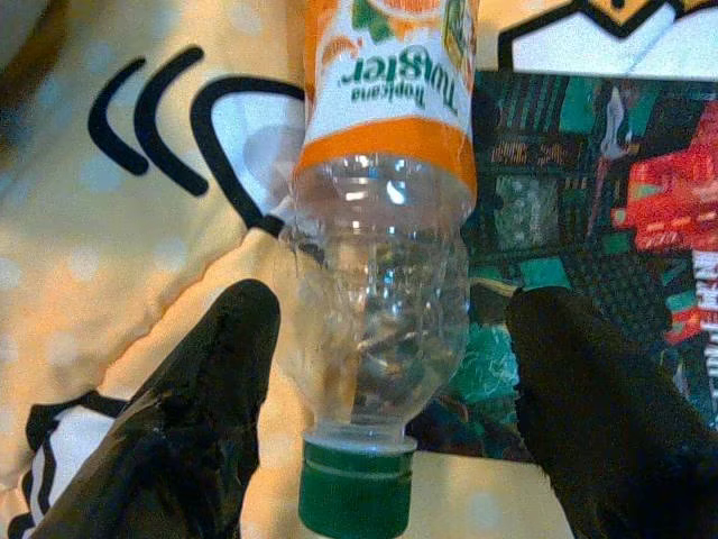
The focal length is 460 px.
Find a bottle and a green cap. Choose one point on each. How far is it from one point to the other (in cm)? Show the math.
Bottle: pixel (385, 182), depth ≈ 11.5 cm
Green cap: pixel (355, 494), depth ≈ 10.3 cm
Difference across the image ≈ 7.3 cm
Depth difference = 11.5 - 10.3 = 1.2 cm
Distance = √(difference across the image² + depth difference²) = √(7.3² + 1.2²) = 7.4 cm
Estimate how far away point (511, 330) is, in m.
0.106
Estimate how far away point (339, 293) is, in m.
0.113
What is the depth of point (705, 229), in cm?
14.4
